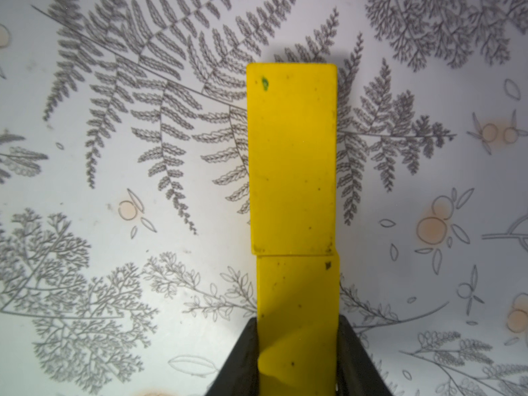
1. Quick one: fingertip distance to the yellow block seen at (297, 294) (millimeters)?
23 millimeters.
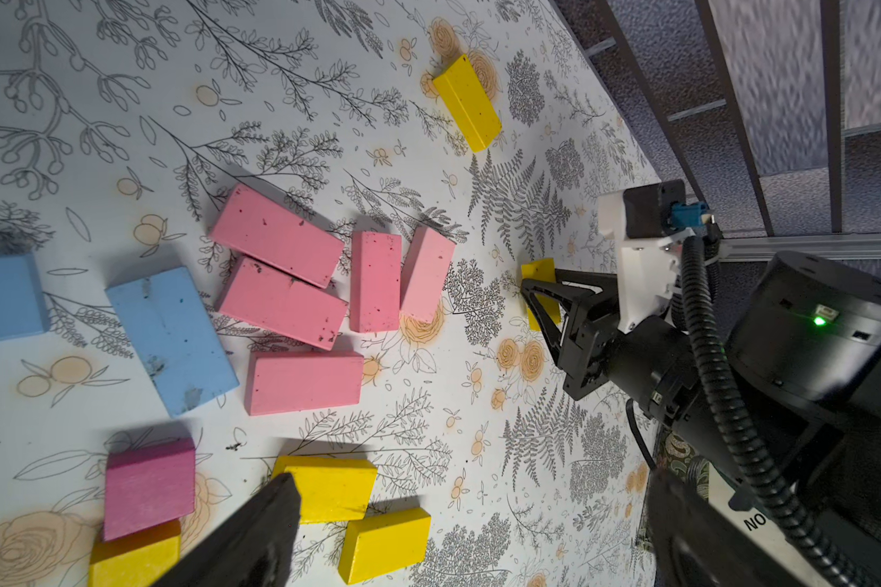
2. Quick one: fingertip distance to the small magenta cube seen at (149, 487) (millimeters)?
157 millimeters.
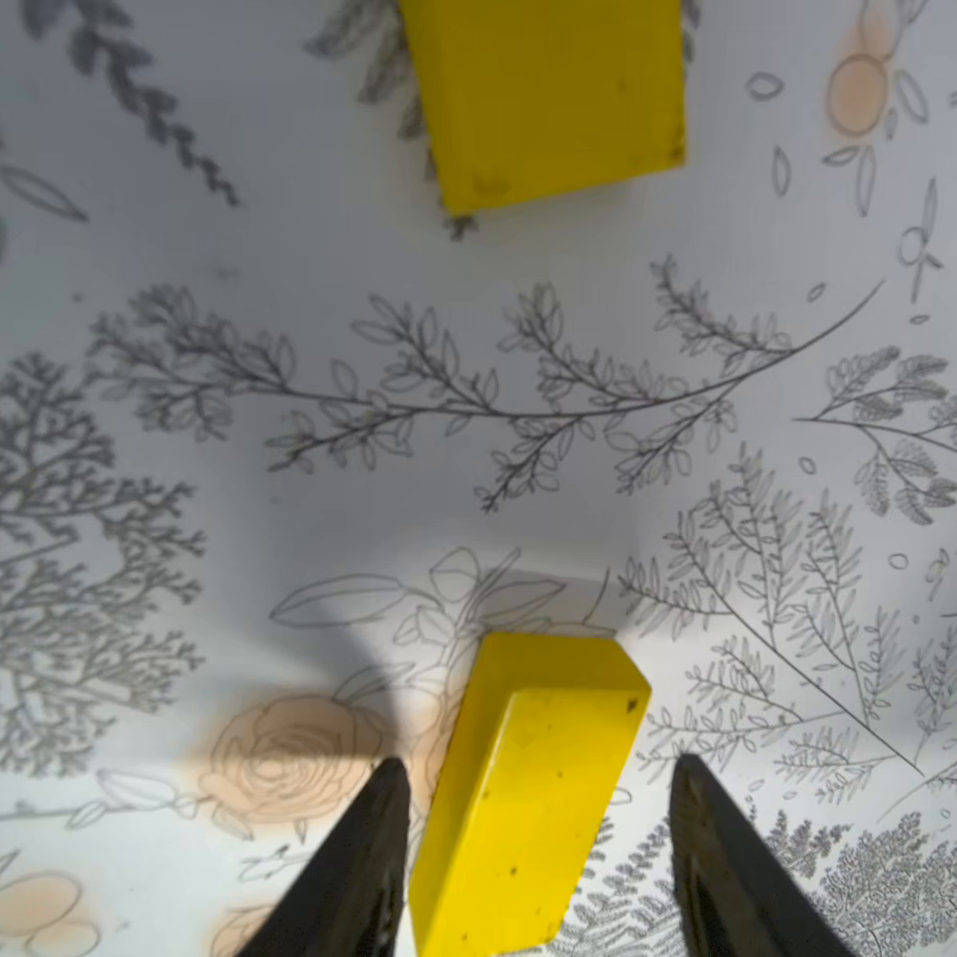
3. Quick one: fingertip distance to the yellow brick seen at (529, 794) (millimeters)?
3 millimeters.
